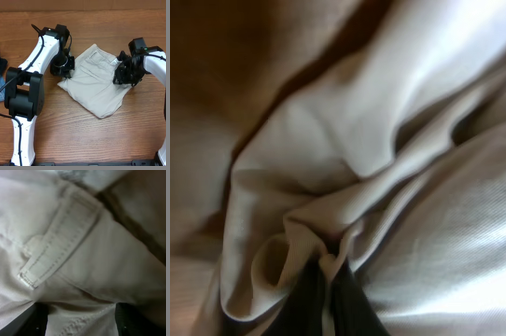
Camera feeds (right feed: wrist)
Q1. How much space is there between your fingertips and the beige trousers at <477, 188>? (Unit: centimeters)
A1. 6

